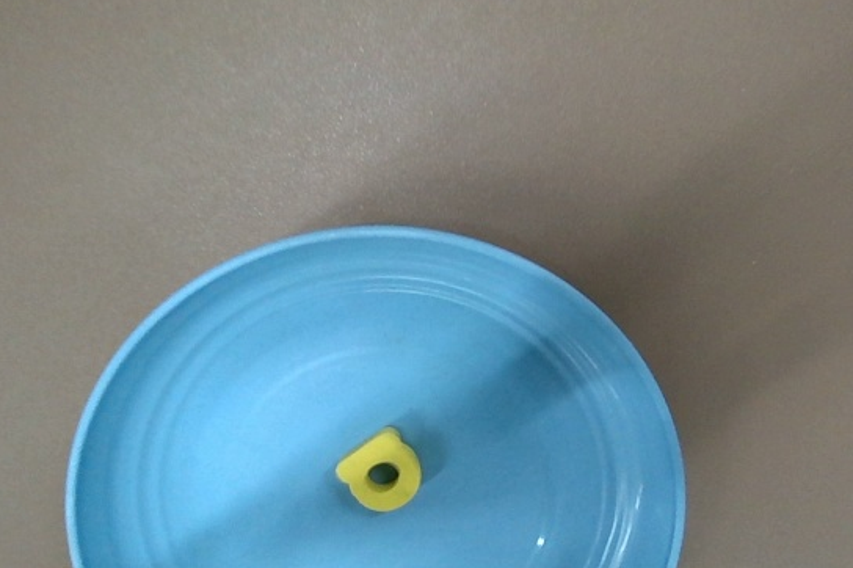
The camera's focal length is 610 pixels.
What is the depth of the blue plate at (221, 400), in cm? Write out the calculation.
Real size ≈ 19.1 cm
Opposite edges: (66, 485), (684, 485)
Size in pixels = 684 - 66 = 618 px
Depth = focal length · real size / size in pixels = 610 · 19.1 / 618 = 18.9 cm
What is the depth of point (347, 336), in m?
0.20
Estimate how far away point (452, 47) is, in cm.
18.3
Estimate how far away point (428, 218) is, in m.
0.20
